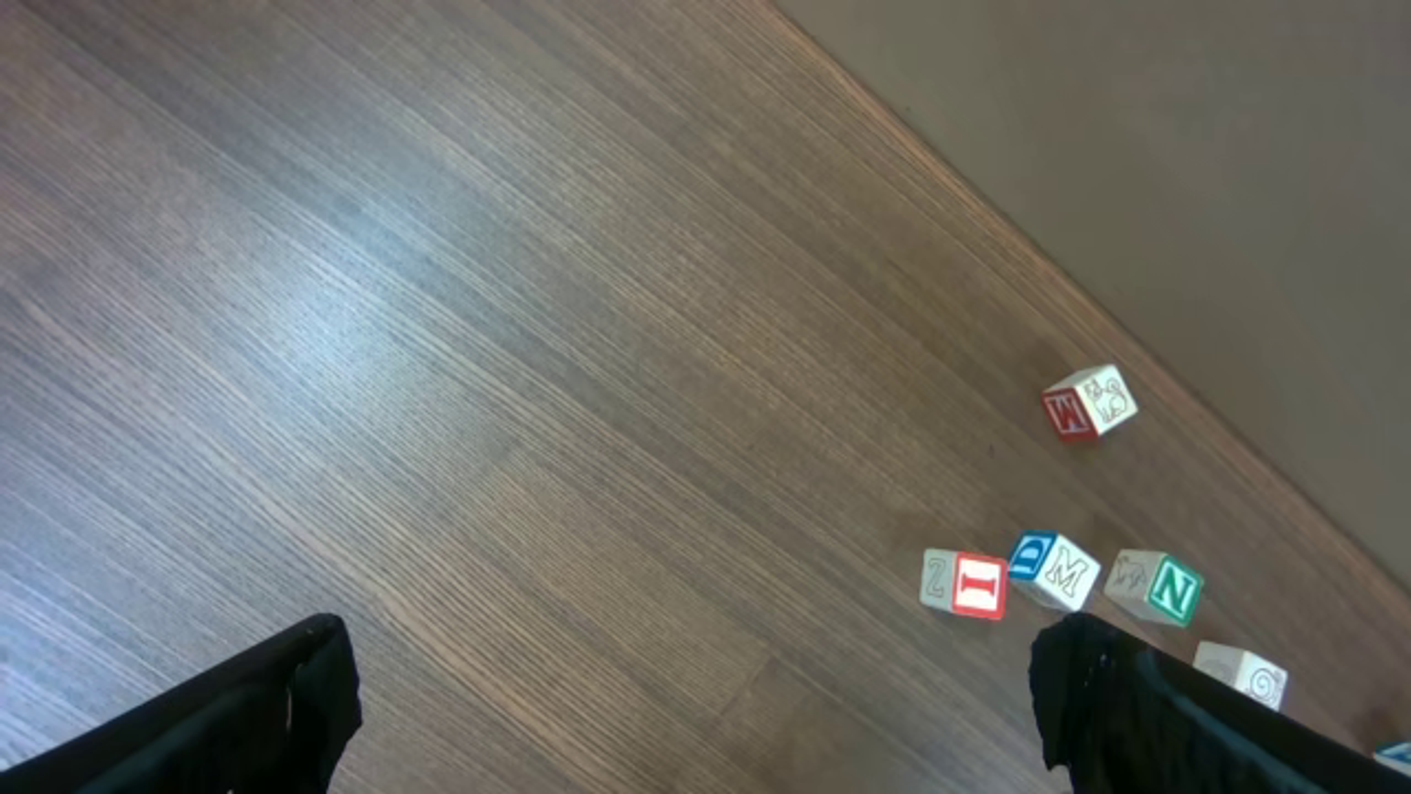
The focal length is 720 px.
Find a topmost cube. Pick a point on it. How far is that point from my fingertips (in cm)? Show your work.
Where the fingertips would meet: at (702, 651), depth ~ 9.5 cm
Topmost cube: at (1090, 404), depth ~ 38.5 cm
Ahead = object depth - fingertip depth = 38.5 - 9.5 = 29.0 cm
Right of the fingertips ~ 20.7 cm
Down from the fingertips ~ -3.0 cm
Distance = sqrt(ahead**2 + right**2 + down**2) = sqrt(29.0**2 + 20.7**2 + (-3.0)**2) = 35.8 cm
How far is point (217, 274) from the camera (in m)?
0.329
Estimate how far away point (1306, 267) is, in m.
0.338
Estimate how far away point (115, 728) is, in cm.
6.4
